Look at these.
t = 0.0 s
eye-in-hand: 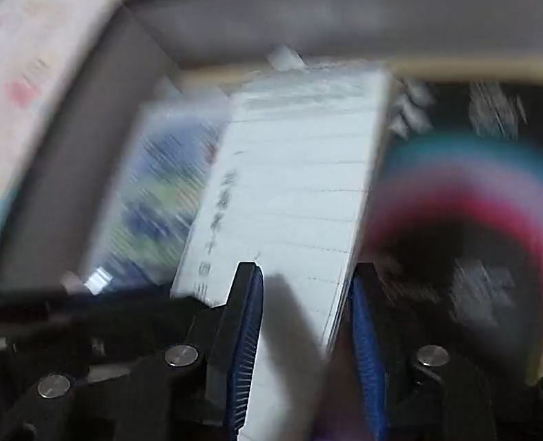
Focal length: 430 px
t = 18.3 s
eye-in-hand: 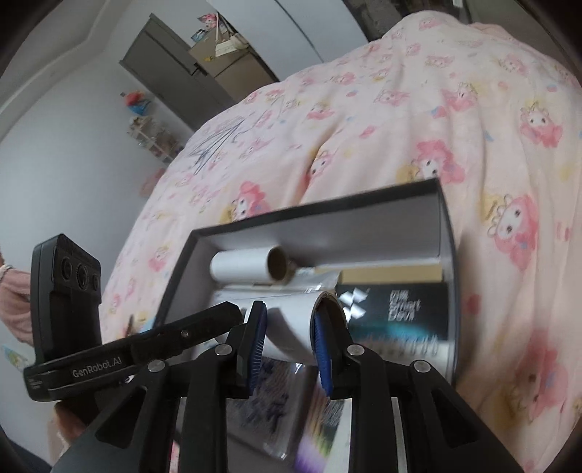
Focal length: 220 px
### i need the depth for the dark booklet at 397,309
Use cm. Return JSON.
{"estimate_cm": 15.9}

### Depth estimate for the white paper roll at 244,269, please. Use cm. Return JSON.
{"estimate_cm": 25.8}

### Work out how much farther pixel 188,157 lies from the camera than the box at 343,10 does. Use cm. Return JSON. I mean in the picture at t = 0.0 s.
{"estimate_cm": 3.9}

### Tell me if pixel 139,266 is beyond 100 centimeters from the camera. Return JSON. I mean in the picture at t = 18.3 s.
{"estimate": false}

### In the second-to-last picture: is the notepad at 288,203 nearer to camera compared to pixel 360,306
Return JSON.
{"estimate": false}

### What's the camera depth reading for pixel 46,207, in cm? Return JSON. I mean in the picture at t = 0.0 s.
{"estimate_cm": 25.5}

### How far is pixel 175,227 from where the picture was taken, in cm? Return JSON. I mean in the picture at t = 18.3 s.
{"estimate_cm": 59.7}

